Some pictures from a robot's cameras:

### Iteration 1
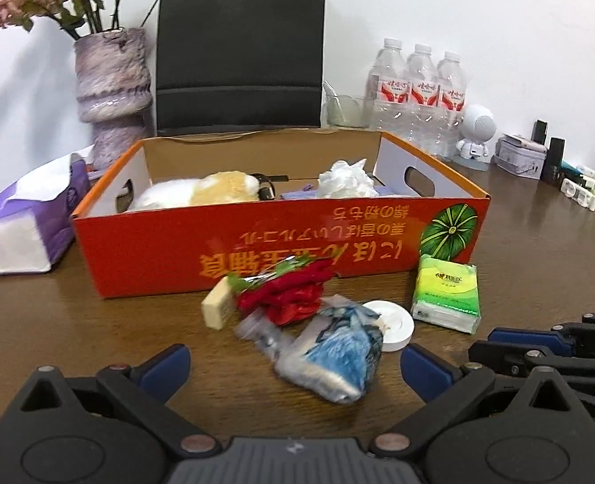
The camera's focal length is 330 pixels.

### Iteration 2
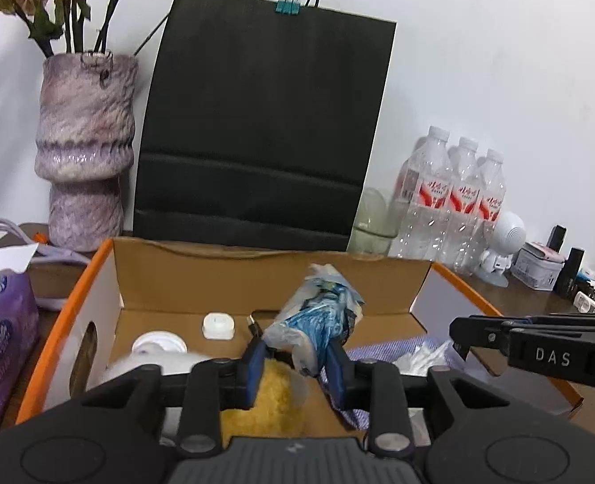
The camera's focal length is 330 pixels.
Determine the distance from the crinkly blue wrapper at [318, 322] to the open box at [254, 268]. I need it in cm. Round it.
approximately 15 cm
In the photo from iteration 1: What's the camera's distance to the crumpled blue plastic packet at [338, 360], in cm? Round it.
approximately 16 cm
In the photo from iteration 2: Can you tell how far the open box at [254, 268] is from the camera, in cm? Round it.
approximately 29 cm
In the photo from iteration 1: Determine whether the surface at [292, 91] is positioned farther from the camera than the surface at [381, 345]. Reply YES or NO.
YES
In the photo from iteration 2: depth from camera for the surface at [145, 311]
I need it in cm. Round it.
approximately 28 cm
